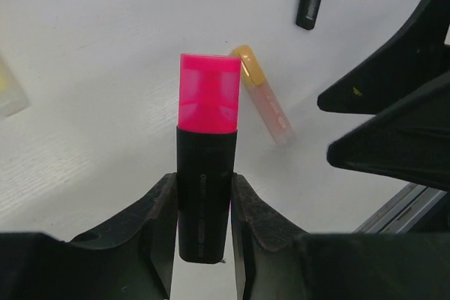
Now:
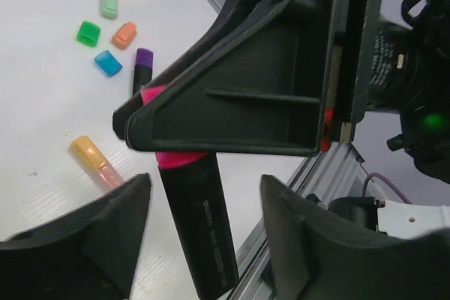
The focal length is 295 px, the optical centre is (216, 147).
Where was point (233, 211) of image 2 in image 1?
hidden
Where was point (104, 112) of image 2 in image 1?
[267, 21]
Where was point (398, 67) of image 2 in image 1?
out of view
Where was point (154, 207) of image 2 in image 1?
[302, 139]
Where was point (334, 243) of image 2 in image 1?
on the gripper
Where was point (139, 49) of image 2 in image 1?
out of view
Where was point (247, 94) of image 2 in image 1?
moved
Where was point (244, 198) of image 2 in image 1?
hidden
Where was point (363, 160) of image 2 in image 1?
out of view
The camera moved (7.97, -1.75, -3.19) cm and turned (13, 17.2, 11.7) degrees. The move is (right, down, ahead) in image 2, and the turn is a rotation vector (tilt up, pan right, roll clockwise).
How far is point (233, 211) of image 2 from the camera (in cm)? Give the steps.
Match in image 1: hidden, so can't triangulate
Depth by eye ≈ 44.4 cm
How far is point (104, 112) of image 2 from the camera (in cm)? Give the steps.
Match in image 1: (267, 21)
Lens distortion: small
With the camera's turn undone = (267, 21) rotated by (-13, -17.2, -11.7) degrees = (159, 96)
Shift in x = 159 - 104 = 55 px
Pixels from centre = 159 - 216 = -57 px
Depth = (focal length × move right - pixels from centre × move ahead) / shift = (295 × 7.97 - (-57) × (-3.19)) / 55 = (2351.15 - 181.83) / 55 = 2169.32 / 55 = 39.4 cm
